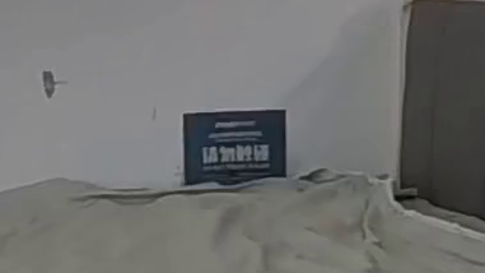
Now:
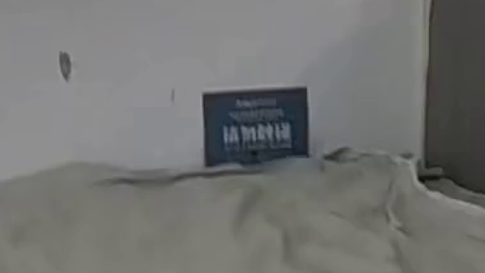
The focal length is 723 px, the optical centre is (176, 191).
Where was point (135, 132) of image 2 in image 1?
[113, 151]
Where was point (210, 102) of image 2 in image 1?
[191, 122]
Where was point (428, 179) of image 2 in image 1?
[403, 198]
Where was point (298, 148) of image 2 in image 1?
[276, 168]
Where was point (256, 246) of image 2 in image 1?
[235, 258]
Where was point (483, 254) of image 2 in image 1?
[456, 268]
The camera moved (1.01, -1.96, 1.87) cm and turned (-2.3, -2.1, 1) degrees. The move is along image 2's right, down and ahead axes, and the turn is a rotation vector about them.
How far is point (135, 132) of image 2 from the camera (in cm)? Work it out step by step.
Match in image 1: (113, 151)
Lens distortion: small
With the camera's turn undone = (113, 151) rotated by (2.3, 2.1, -1) degrees = (139, 123)
Parallax in y = 123 - 132 = -9 px, too small to triangulate
Estimated depth ≈ 120.1 cm
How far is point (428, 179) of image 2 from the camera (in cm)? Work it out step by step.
Match in image 1: (403, 198)
Lens distortion: too large to triangulate
Estimated depth ≈ 96.9 cm
